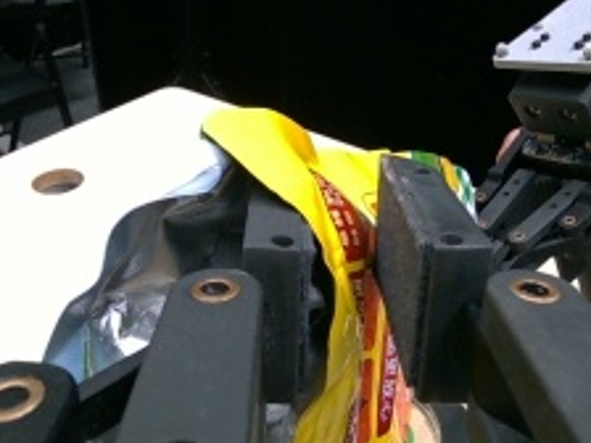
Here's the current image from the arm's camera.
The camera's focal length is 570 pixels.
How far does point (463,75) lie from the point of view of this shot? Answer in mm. About 1093 millimeters.
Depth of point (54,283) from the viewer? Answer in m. About 0.448 meters from the camera.
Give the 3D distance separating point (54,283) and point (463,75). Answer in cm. It comes to 88.7 centimeters.
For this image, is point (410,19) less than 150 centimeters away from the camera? Yes.
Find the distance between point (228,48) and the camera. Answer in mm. Depth: 1456 millimeters.
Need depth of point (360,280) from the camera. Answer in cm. Somewhere near 11.2 centimeters.
